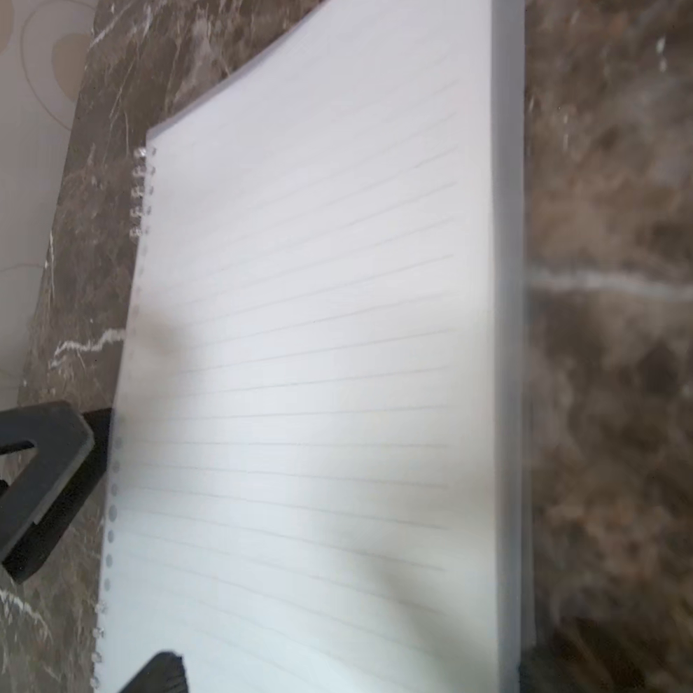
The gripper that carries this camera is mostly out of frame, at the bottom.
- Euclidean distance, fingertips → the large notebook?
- About 43mm.
